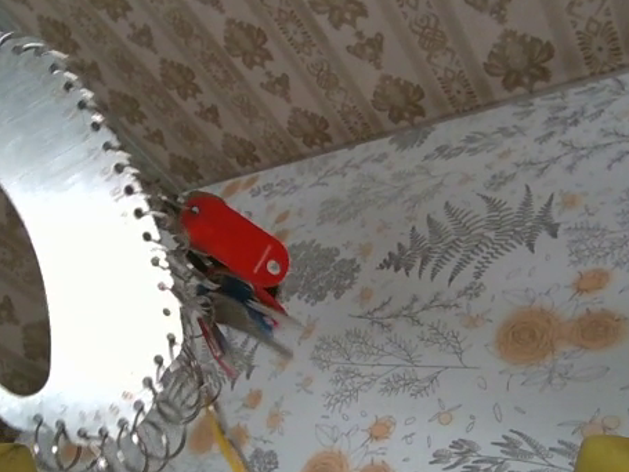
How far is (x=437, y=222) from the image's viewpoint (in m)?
0.492

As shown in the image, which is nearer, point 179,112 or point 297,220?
point 297,220

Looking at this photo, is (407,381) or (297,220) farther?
(297,220)

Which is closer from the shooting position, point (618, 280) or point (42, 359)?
point (618, 280)

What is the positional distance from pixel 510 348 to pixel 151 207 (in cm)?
26.7

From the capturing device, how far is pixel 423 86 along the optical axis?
2.027 feet

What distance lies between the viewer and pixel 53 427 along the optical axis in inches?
8.02

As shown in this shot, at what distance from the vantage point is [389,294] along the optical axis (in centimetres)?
46.4

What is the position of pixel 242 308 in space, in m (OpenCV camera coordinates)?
(-0.030, 0.030, 0.221)

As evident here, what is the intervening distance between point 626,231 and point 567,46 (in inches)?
9.13

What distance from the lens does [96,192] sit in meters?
0.204

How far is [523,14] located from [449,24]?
6.9 centimetres

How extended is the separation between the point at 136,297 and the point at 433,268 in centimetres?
30.6

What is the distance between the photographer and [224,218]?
212 millimetres

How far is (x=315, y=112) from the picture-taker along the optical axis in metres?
0.712

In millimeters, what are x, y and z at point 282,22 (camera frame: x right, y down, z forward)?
(-36, -242, 623)

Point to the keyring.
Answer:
(108, 282)

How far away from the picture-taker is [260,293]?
0.219m

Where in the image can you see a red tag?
(235, 242)
